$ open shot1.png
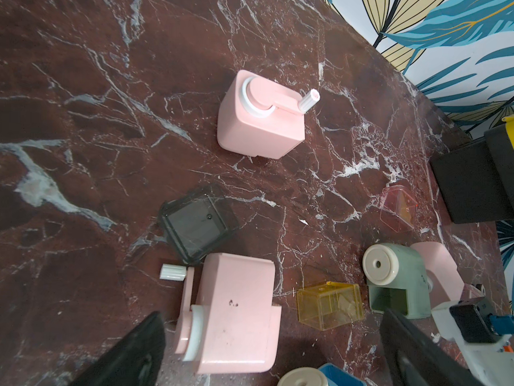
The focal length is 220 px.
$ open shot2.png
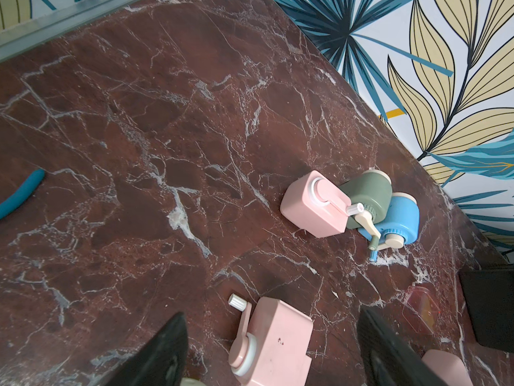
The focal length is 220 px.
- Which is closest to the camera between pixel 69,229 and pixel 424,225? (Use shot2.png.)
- Pixel 69,229.
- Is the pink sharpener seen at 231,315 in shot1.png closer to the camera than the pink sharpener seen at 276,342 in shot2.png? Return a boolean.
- True
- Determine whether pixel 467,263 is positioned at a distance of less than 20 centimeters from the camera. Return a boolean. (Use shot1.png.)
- False
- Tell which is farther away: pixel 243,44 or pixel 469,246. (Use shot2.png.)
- Pixel 469,246.
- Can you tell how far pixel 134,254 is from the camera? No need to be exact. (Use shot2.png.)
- 24 centimeters.
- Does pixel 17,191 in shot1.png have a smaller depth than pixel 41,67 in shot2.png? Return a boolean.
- True
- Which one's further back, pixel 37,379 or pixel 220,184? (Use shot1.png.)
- Pixel 220,184.
